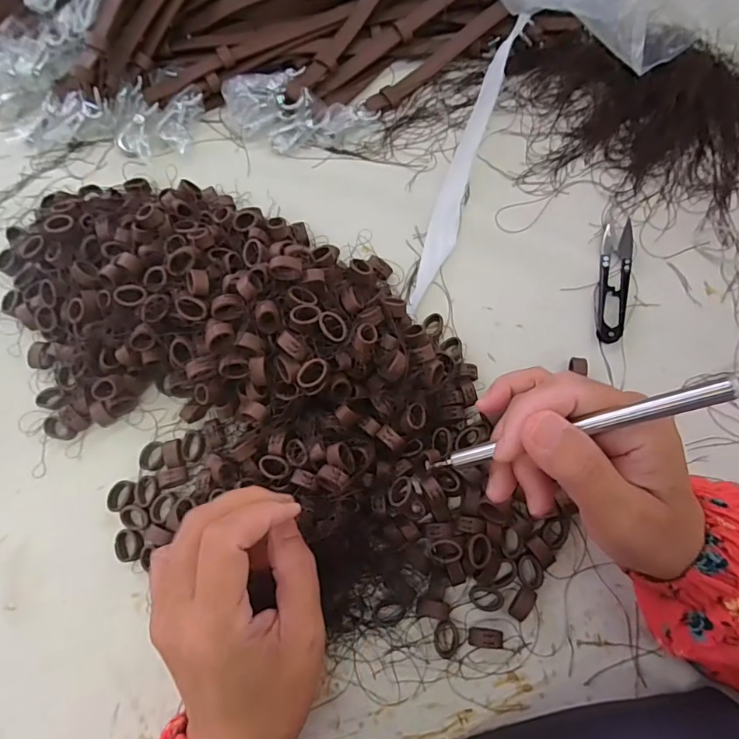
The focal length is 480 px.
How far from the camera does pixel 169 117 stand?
1.383ft

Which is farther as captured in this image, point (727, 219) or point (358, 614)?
point (727, 219)

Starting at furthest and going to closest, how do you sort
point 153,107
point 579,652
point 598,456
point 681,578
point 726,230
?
1. point 153,107
2. point 726,230
3. point 579,652
4. point 681,578
5. point 598,456

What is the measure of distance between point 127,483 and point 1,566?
0.10 m

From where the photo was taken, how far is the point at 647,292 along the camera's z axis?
351 mm

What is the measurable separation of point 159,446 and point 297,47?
13.72 inches

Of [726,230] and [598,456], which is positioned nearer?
[598,456]

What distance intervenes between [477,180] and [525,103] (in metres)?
0.09

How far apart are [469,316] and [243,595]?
0.808 ft

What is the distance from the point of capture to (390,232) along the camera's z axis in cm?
38.9

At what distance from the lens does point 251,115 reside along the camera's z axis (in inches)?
16.14

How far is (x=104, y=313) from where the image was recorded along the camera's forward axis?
34.0 cm

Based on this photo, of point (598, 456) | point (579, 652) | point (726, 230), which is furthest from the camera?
point (726, 230)

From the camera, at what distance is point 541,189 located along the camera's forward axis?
0.39m

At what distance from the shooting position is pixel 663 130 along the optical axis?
14.38 inches

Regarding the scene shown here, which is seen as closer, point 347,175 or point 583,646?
point 583,646

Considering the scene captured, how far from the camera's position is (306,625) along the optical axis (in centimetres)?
22.9

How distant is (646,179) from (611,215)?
4.5 centimetres

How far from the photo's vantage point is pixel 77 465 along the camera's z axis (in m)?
0.35

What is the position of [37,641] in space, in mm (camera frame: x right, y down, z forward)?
(-212, 175, 316)

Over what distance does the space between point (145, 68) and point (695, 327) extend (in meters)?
0.49

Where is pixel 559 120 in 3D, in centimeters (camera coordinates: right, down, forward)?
(16.2, -21.0, 40.1)

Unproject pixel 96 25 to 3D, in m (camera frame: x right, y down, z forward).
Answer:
(-0.213, -0.270, 0.391)
